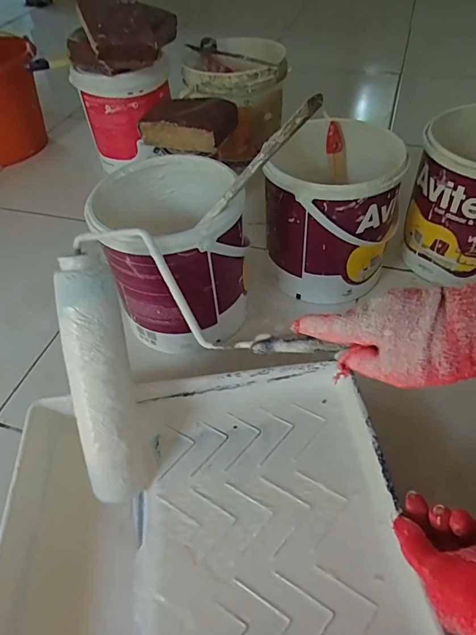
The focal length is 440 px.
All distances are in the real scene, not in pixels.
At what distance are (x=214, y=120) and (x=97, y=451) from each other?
0.533 m

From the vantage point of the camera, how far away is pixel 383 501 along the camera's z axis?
407 mm

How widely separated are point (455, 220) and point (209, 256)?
0.335 m

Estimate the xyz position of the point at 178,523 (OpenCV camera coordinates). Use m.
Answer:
(-0.057, 0.199, 0.423)

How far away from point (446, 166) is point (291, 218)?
0.199 m

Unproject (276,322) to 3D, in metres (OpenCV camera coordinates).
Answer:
(0.054, 0.007, 0.610)

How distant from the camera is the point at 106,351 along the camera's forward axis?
400mm

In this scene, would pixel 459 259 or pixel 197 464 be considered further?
pixel 459 259

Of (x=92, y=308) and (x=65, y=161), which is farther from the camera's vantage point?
(x=65, y=161)

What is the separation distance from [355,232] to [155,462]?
361mm

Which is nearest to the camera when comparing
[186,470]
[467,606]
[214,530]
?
[467,606]

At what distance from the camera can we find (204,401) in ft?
1.640

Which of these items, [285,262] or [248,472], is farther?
[285,262]

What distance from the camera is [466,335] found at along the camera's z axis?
0.307 meters

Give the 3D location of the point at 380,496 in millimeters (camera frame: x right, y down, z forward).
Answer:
(134, 167, 411)

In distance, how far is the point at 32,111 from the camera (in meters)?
0.976

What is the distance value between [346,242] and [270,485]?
30.4 cm

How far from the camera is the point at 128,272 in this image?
49.8 cm

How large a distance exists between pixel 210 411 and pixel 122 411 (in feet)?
0.360

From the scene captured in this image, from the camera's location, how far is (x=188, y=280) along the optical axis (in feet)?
1.655

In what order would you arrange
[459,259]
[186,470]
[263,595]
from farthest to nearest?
[459,259] > [186,470] > [263,595]

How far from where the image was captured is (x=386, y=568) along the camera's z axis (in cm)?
37.3

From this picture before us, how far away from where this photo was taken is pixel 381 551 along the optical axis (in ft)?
1.252
